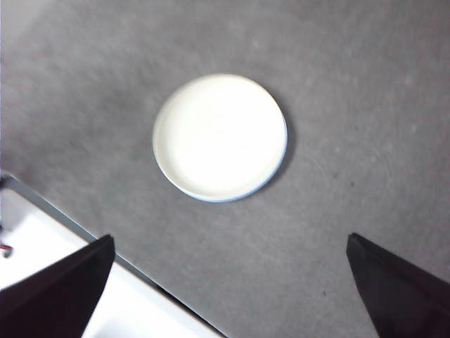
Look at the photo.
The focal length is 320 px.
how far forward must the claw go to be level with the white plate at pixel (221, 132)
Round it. 39cm
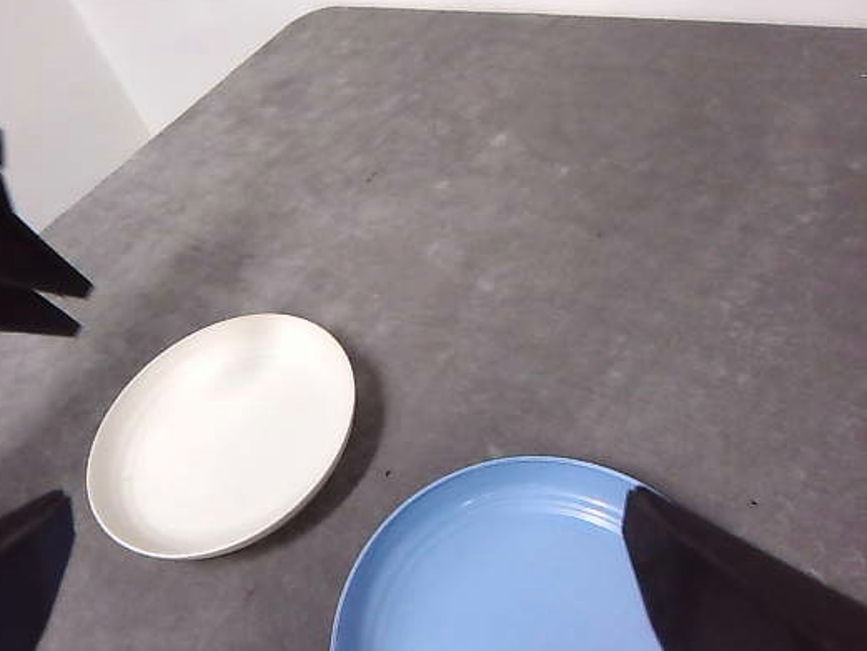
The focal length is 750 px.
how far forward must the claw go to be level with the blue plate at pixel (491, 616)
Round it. 20cm
